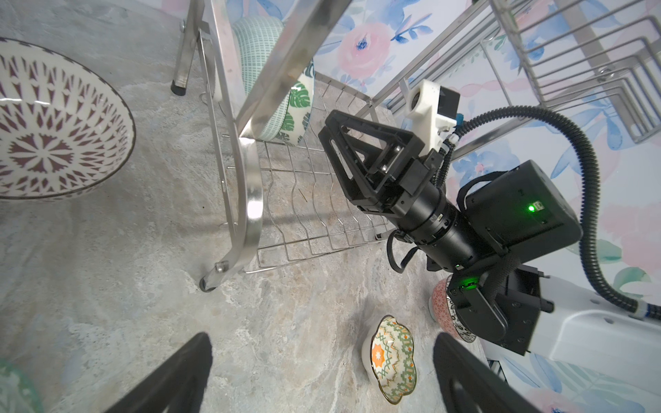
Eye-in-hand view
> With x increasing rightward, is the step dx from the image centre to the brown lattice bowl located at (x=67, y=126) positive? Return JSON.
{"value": "no"}
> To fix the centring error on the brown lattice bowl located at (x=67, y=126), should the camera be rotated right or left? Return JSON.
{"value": "left"}
